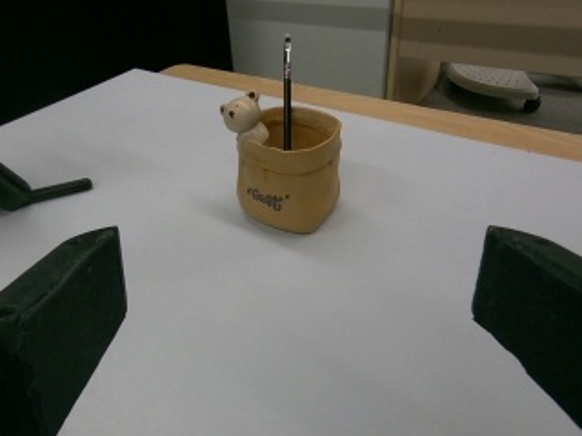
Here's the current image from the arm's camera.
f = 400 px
Looking at this photo, what's the depth of the brush @ x=50, y=189? I need it in meters. Format: JSON

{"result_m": 0.374}

I want to know how far the brush @ x=50, y=189 is from the thin dark pencil @ x=286, y=82. I need it in meters. Format: JSON

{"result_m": 0.255}

From the tan pouch-shaped holder @ x=290, y=171, how far is pixel x=95, y=391? I need it in meters. Format: JSON

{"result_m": 0.184}

what is distance of the thin dark pencil @ x=286, y=82 to the camera
I need it in meters. Format: JSON

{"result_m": 0.314}

